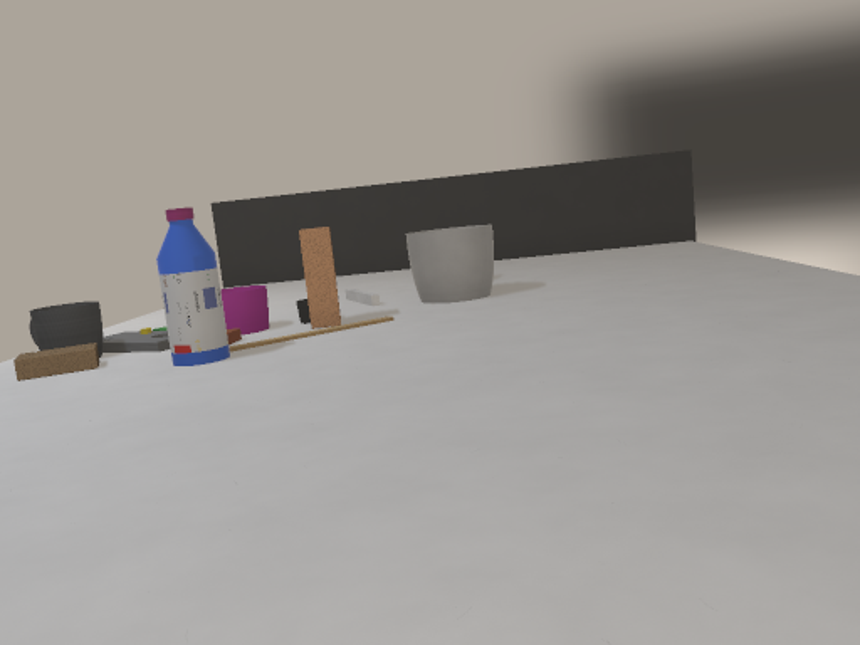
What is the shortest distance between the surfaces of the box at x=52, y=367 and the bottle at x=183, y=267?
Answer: Roughly 9.8 cm.
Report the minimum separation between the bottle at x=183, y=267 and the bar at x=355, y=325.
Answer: Roughly 0.8 cm.
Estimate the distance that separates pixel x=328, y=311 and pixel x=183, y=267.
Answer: Roughly 25.0 cm.
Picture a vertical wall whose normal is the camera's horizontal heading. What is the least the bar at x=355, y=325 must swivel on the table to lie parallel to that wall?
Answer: Roughly 33 degrees.
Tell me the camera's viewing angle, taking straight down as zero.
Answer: Roughly 82 degrees.
